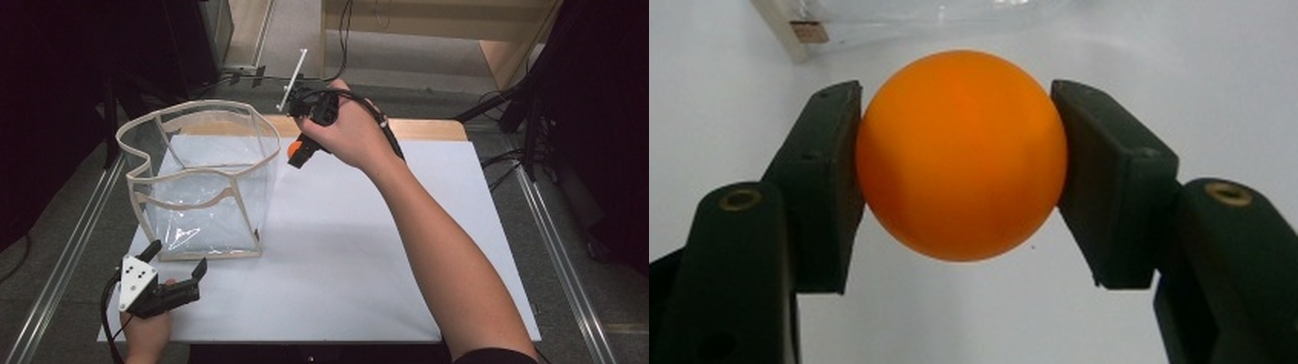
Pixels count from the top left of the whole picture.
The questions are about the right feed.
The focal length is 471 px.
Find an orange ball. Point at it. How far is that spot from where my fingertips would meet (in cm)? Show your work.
Where the fingertips would meet: pixel (959, 166), depth: about 11.2 cm
Orange ball: pixel (959, 155), depth: about 8.8 cm
Forward = object depth - fingertip depth = 8.8 - 11.2 = -2.4 cm
Right of the fingertips: about -0.2 cm
Down from the fingertips: about -0.4 cm
Distance = sqrt(forward^2 + right^2 + down^2) = sqrt((-2.4)^2 + (-0.2)^2 + (-0.4)^2) = 2.4 cm
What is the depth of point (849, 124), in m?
0.10
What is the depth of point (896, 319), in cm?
30.1
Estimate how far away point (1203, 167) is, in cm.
28.7
